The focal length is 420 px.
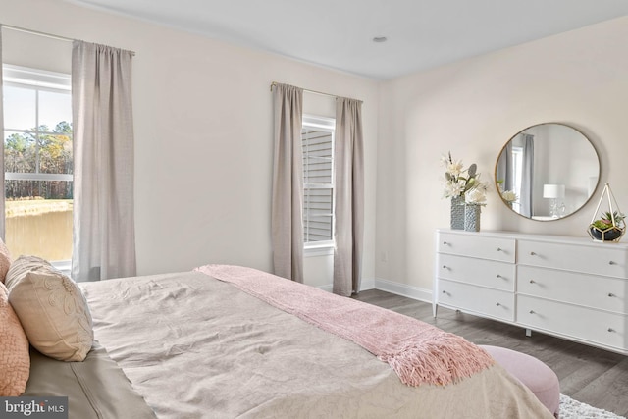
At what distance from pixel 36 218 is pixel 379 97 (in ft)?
12.9

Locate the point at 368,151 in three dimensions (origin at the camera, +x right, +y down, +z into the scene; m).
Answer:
(0.68, -0.73, 5.23)

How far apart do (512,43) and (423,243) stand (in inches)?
88.1

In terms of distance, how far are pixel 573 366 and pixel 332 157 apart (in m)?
3.15

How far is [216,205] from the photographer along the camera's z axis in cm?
399

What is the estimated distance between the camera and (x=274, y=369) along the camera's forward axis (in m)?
1.33

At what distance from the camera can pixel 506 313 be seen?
3551 mm

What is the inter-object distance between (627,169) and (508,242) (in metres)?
1.05

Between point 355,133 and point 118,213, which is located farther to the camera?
point 355,133

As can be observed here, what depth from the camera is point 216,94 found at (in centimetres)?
396

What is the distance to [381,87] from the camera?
5.28 m

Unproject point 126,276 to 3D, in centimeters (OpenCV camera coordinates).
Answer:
(-151, 54, 335)

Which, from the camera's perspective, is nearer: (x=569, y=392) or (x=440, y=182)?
(x=569, y=392)

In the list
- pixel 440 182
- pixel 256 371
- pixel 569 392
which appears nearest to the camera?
pixel 256 371

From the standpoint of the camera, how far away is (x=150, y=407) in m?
1.10

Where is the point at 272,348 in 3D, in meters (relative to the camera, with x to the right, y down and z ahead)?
(-0.15, 0.51, 1.51)

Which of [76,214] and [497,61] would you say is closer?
[76,214]

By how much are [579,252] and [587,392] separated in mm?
1021

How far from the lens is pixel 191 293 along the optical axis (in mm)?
2277

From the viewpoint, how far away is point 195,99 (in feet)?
12.6

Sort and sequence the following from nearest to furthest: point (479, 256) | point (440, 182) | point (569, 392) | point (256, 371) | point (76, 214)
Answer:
point (256, 371) → point (569, 392) → point (76, 214) → point (479, 256) → point (440, 182)

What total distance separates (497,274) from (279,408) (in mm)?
3029

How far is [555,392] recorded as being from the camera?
188 centimetres
